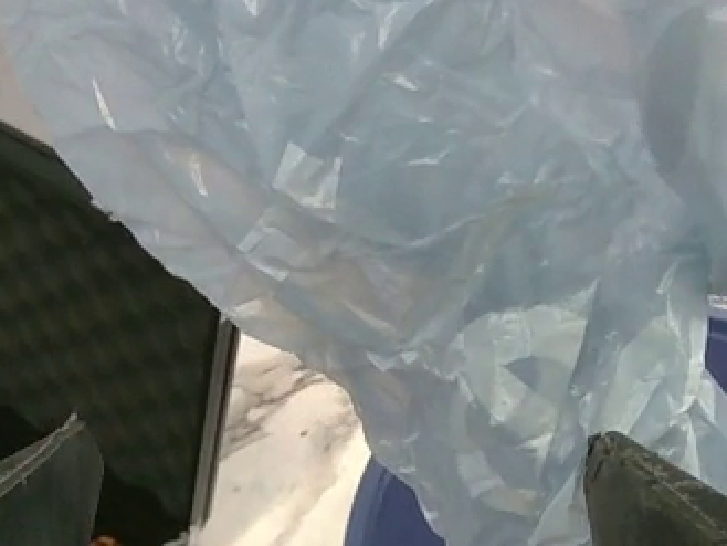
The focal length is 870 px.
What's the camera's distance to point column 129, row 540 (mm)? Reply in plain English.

Along the camera's viewing axis, point column 129, row 540 is 490 millimetres out.

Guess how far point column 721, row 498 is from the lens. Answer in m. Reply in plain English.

Looking through the camera, point column 721, row 498 is about 0.109 metres away.

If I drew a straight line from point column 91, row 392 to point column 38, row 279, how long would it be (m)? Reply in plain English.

Straight-line distance, point column 91, row 392 to point column 38, row 279: 0.072 metres.

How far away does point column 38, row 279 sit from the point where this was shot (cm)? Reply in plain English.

In camera coordinates, point column 38, row 279 has a depth of 45.3 centimetres.

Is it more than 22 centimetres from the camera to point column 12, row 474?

no

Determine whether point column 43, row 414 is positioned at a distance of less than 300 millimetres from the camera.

no

